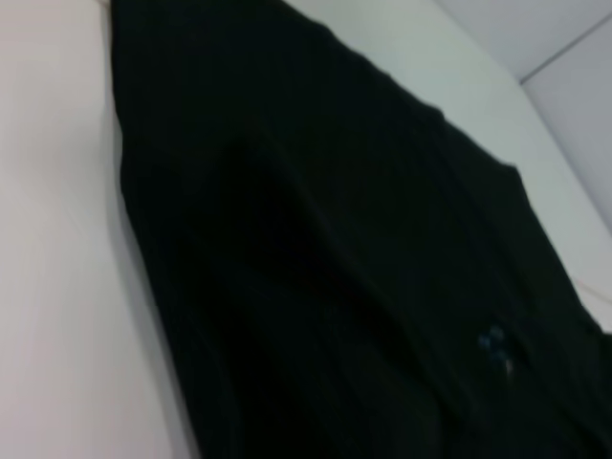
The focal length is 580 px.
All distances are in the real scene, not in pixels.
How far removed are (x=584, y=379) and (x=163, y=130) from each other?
1.254 ft

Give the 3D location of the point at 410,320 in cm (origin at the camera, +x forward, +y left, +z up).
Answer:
(30.8, -5.9, -4.6)

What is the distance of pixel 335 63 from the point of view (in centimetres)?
46.1

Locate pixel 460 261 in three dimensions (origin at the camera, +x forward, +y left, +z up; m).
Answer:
(0.421, -0.116, -0.020)

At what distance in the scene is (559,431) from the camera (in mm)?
378

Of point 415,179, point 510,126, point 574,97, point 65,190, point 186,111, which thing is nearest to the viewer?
point 65,190

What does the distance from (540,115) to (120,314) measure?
1032 millimetres

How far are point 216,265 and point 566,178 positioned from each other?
82.2 cm

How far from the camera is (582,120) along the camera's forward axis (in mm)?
1007

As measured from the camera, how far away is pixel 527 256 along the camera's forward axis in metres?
0.532

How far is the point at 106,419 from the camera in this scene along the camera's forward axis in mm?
174

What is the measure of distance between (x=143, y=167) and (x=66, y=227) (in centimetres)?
4.9

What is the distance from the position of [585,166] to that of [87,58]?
0.921m

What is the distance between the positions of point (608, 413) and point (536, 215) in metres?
0.241

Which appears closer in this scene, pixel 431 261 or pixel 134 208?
pixel 134 208

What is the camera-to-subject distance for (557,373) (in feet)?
1.408

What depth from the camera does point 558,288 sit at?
54.7 centimetres

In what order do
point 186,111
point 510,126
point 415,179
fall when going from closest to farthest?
point 186,111 → point 415,179 → point 510,126

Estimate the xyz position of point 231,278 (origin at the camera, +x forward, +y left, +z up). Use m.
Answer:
(0.235, 0.027, -0.018)

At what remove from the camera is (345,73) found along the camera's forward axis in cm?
46.8

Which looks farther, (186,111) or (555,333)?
(555,333)

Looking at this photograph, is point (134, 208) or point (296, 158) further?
point (296, 158)

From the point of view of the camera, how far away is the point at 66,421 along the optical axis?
0.542 ft
